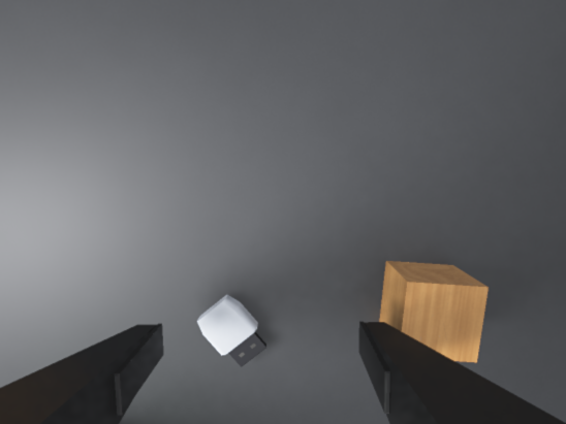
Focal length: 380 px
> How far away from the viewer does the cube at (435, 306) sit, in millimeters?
134 mm
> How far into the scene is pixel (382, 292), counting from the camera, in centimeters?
16.2 cm
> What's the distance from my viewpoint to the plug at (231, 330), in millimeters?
156 mm
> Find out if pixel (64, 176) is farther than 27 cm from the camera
no
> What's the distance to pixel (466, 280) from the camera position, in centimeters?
13.9 cm
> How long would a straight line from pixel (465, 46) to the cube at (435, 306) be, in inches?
3.9 in
